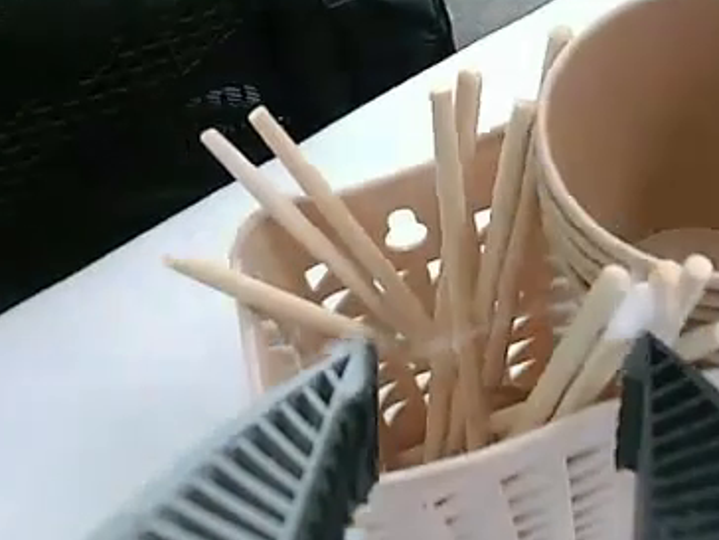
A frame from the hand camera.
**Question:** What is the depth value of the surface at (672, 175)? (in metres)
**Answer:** 0.228 metres

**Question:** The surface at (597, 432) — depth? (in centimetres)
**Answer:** 19.2 centimetres

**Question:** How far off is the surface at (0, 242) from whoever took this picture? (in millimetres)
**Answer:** 762 millimetres

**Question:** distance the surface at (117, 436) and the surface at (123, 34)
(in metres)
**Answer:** 0.360 metres

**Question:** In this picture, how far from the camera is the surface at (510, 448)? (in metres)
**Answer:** 0.185 metres

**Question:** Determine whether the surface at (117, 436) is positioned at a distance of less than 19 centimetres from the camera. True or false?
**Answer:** False

